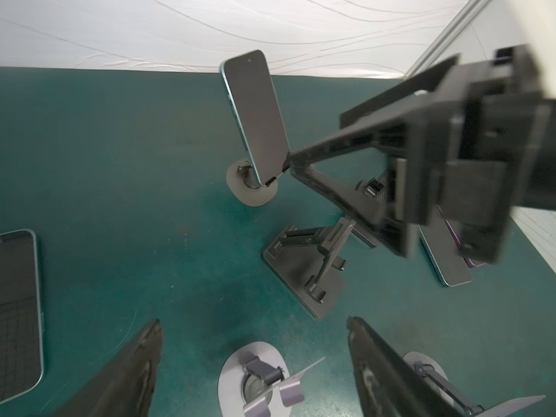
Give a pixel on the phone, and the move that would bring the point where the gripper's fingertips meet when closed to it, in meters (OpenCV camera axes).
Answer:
[255, 115], offset (-0.018, -0.154, 0.185)

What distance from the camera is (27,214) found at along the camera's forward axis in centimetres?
24.4

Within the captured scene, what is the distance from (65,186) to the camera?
0.27 meters

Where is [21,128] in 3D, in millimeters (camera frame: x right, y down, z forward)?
(-348, -101, 277)

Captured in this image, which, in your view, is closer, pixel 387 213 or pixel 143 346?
pixel 143 346

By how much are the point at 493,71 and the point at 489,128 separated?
0.04 metres

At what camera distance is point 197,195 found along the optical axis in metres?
0.33

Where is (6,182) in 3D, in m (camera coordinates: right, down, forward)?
(-0.329, -0.029, 0.247)

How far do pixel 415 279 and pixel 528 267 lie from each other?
308 millimetres

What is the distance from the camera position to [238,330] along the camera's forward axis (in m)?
0.28

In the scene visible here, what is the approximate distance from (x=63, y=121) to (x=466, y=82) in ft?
1.45

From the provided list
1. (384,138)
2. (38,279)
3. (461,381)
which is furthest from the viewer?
(461,381)

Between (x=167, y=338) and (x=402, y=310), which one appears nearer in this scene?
(x=167, y=338)

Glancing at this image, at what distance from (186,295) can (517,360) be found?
52.7cm

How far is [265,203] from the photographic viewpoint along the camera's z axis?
1.214 ft

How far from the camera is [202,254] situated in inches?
11.87

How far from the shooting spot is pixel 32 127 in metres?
0.28

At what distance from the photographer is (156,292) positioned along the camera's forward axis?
264mm
